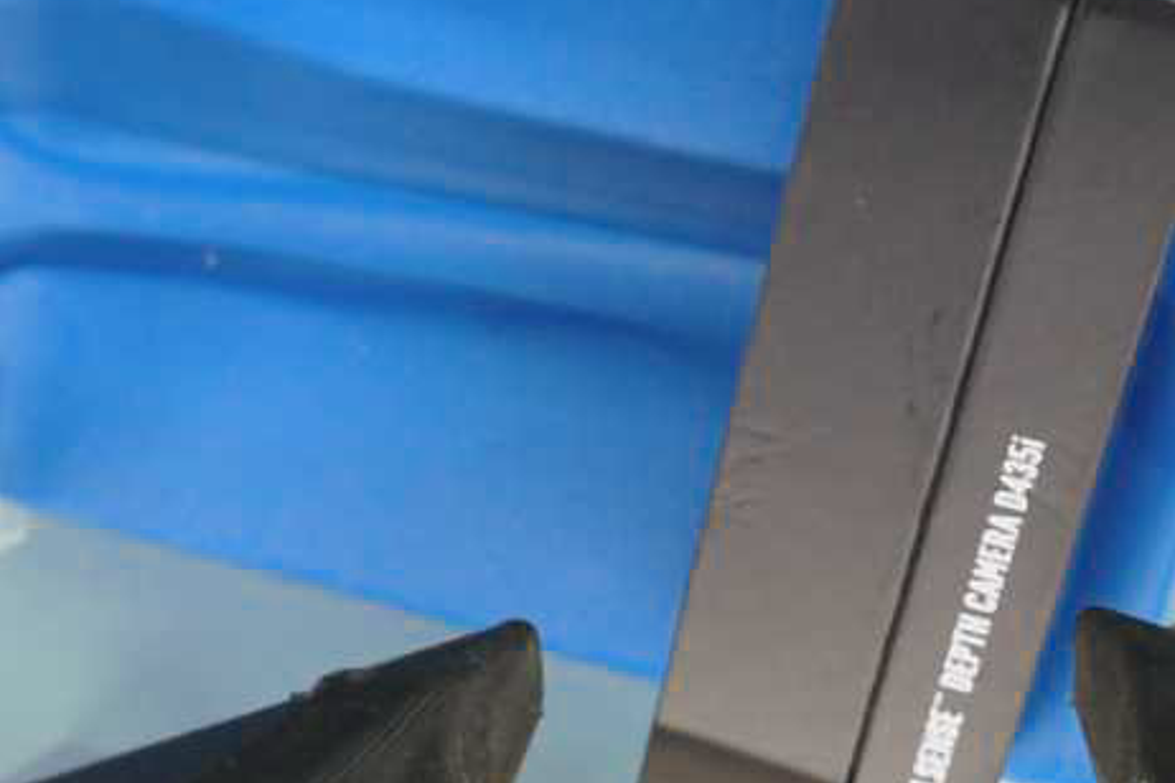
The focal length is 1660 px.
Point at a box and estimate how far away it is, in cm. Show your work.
Location: (939, 441)
Edges: (739, 396), (1085, 500)
Apparent size = sqrt((1085 - 739)^2 + (500 - 396)^2) = 361 px
True size: about 5.1 cm
Distance = focal length * true size / apparent size = 1660 * 5.1 / 361 = 23.5 cm
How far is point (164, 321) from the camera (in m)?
0.337
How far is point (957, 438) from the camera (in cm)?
23.1
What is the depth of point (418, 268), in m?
0.327
